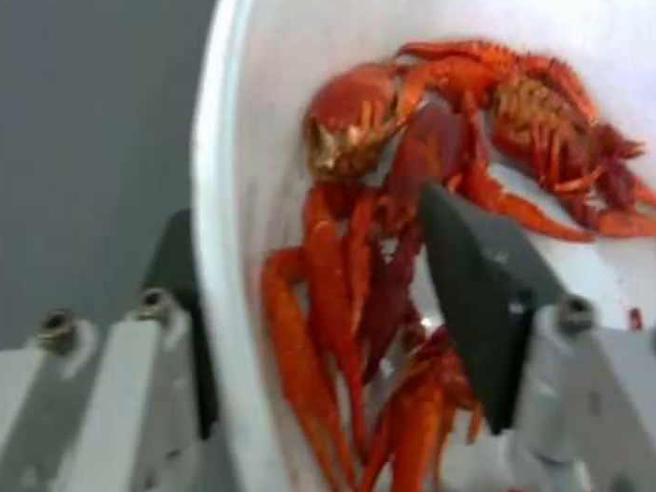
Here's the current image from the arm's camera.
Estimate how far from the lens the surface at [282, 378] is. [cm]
14.8 cm
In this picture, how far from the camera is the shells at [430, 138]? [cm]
16.5 cm
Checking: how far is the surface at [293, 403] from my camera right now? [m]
0.146 m
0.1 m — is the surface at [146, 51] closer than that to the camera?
no
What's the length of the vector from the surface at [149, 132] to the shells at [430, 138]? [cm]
11.8 cm
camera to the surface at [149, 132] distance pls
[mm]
192 mm
